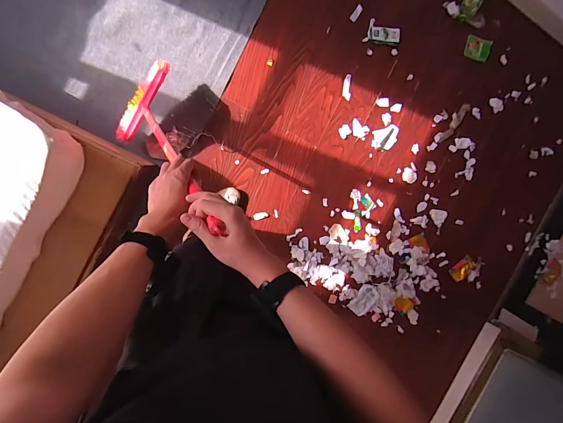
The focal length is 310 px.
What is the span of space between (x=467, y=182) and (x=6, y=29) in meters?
2.026

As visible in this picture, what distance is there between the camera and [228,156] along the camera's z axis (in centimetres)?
130.9

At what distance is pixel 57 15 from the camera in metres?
1.112

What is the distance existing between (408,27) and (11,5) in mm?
1520

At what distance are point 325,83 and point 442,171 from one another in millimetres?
708

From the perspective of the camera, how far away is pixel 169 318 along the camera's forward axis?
42.5 centimetres

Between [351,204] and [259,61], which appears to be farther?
[351,204]

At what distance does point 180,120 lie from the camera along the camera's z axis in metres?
1.246

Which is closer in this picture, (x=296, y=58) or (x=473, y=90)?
(x=296, y=58)

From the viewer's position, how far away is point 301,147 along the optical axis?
1359 millimetres

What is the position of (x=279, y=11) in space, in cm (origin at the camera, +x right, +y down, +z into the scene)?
(-0.7, -80.0, 125.0)

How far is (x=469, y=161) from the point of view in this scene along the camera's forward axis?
1540 millimetres

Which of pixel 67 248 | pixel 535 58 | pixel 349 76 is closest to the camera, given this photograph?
pixel 67 248

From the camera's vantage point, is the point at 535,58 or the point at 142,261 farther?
the point at 535,58

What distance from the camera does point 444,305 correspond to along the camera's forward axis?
62.09 inches

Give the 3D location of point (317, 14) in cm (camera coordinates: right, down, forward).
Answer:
(14.6, -80.5, 128.0)

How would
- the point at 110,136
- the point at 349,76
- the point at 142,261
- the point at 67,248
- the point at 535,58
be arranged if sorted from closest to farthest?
1. the point at 142,261
2. the point at 67,248
3. the point at 110,136
4. the point at 349,76
5. the point at 535,58

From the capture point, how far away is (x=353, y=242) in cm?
146.5

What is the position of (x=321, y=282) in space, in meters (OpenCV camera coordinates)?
(0.188, 0.331, 1.468)

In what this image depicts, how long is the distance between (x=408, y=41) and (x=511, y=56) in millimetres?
535

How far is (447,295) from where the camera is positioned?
1.570 metres

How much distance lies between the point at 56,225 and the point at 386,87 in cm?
140.4

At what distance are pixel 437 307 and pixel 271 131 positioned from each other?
119.3cm
